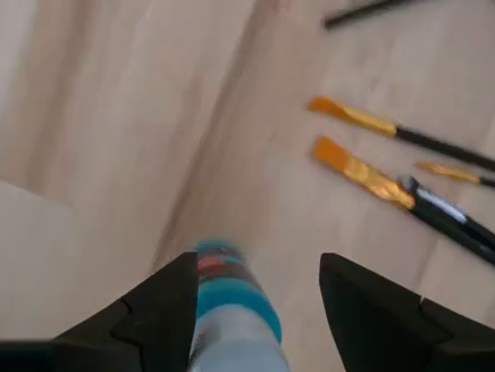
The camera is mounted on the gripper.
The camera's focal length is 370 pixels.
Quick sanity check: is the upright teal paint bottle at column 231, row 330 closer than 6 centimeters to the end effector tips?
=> yes
